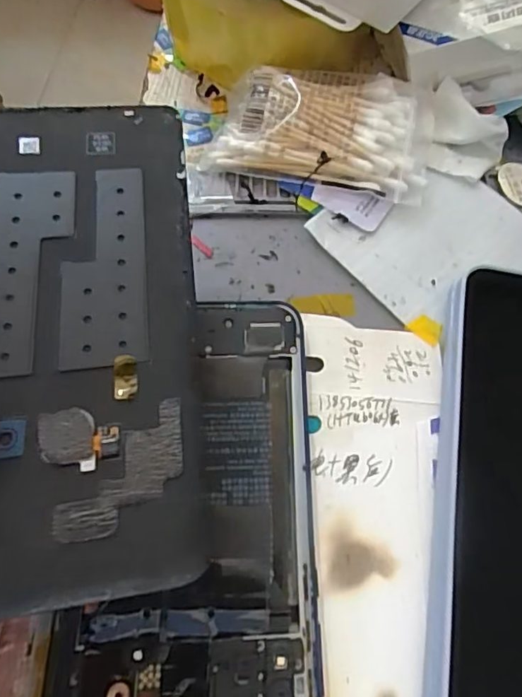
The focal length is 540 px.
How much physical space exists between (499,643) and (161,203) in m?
0.181

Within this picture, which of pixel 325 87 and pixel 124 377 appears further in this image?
pixel 325 87

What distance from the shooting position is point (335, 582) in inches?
7.45

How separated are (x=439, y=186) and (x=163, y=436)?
0.567 feet

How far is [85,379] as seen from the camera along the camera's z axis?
162 millimetres

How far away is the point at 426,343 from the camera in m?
0.217

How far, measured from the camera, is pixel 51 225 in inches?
6.92

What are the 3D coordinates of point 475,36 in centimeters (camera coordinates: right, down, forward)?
(10.5, -15.2, 23.8)

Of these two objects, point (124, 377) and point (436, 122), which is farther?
point (436, 122)

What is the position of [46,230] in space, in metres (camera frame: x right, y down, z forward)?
(-0.069, -0.039, 0.175)

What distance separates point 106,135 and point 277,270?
0.294ft

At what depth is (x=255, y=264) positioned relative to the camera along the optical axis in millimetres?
236

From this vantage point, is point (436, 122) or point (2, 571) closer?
point (2, 571)

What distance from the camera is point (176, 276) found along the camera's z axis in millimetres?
172

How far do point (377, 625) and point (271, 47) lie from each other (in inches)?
10.16

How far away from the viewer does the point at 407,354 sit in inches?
8.51

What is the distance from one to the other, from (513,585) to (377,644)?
5.3cm

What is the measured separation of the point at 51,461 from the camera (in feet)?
0.509

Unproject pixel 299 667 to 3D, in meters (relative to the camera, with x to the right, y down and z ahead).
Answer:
(0.012, 0.091, 0.175)

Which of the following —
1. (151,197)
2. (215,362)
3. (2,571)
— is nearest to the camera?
(2,571)

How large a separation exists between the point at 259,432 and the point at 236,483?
0.018m

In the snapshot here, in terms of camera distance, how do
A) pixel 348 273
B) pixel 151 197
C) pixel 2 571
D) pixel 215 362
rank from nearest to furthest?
pixel 2 571
pixel 151 197
pixel 215 362
pixel 348 273

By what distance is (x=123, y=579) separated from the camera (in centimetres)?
14.7
